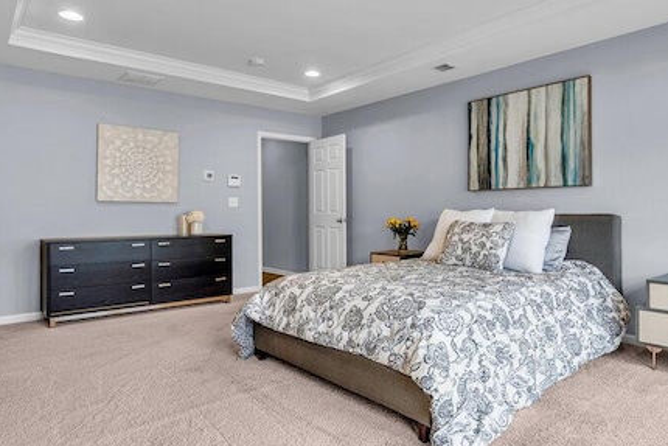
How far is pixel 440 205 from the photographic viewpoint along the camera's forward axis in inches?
200

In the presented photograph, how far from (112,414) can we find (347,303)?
1.33m

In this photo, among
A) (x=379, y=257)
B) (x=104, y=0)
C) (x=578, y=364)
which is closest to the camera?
(x=578, y=364)

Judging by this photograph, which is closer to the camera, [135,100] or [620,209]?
[620,209]

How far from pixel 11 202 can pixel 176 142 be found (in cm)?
164

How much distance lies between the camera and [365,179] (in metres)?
6.04

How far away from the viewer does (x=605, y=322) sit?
3.22 m

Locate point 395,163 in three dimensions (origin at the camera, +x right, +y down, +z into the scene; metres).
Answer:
(0.73, -0.69, 5.62)

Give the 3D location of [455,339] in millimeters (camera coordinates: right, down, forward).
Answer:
(565, 535, 2187)

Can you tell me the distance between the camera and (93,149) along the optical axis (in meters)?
5.10

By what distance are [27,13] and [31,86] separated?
1.27m

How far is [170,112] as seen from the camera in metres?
5.54

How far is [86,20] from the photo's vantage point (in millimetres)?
3836

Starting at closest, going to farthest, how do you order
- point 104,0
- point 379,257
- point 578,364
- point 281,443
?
point 281,443 → point 578,364 → point 104,0 → point 379,257

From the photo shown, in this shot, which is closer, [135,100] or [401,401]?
[401,401]

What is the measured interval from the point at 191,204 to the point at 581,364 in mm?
4359

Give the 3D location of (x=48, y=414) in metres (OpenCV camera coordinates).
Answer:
(-1.45, 0.98, 2.59)

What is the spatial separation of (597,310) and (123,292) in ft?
13.7

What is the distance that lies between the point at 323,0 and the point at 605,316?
2.95 meters

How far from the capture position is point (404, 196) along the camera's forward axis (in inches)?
217

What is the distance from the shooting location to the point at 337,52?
445 centimetres

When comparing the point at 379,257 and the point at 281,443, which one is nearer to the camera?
the point at 281,443

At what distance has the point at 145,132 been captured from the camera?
17.5 feet
